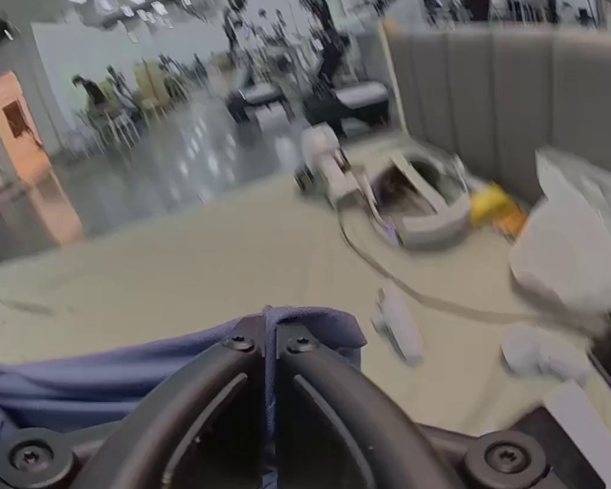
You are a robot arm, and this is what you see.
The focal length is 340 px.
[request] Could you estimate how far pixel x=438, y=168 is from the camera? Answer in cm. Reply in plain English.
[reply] The estimated depth of pixel x=438, y=168 from the camera is 74.2 cm.
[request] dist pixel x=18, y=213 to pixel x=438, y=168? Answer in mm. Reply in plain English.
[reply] From pixel x=18, y=213 to pixel x=438, y=168 it is 5232 mm.
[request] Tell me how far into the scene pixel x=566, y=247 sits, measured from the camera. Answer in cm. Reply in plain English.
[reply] From the viewpoint of this photo, pixel x=566, y=247 is 42.9 cm away.
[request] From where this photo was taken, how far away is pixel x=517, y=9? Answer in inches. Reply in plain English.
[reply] The distance from the camera to pixel x=517, y=9 is 252.0 in.
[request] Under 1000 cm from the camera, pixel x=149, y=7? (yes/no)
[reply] Yes
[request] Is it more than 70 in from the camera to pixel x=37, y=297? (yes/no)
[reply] No
